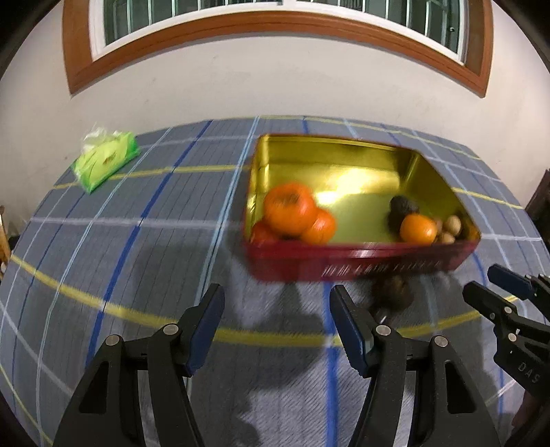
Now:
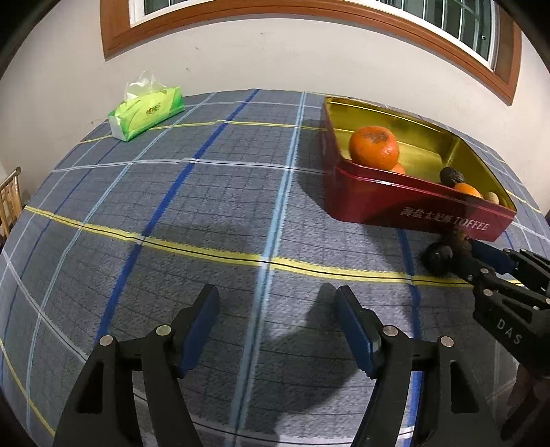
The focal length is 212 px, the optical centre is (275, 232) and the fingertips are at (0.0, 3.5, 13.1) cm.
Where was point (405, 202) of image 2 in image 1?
[324, 265]
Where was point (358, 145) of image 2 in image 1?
[268, 211]
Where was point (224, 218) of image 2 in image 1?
[162, 285]
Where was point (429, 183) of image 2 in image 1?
[353, 245]
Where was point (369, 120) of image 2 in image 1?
[315, 150]
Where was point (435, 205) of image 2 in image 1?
[364, 260]
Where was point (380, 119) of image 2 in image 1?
[327, 146]
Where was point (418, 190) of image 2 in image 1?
[337, 255]
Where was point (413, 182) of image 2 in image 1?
[330, 249]
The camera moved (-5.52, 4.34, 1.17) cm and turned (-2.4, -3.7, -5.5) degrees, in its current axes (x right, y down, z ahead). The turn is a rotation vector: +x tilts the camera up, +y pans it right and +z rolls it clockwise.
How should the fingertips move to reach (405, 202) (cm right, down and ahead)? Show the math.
Match in image 1: (324, 265)
Lens distortion: too large to triangulate
Depth ≈ 13.6 cm
Right of the camera ≈ 9.7 cm
Down from the camera ≈ -2.3 cm
Offset = (right, down, depth) - fingertips = (9.7, -2.3, 13.6) - (0.0, 3.5, 13.1) = (9.7, -5.8, 0.5) cm
Between the fingers? no
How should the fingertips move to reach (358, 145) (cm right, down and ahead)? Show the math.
Match in image 1: (268, 211)
Lens distortion: too large to triangulate
Depth ≈ 13.9 cm
Right of the camera ≈ 6.1 cm
Down from the camera ≈ -6.5 cm
Offset = (right, down, depth) - fingertips = (6.1, -6.5, 13.9) - (0.0, 3.5, 13.1) = (6.1, -10.0, 0.8) cm
Between the fingers? no
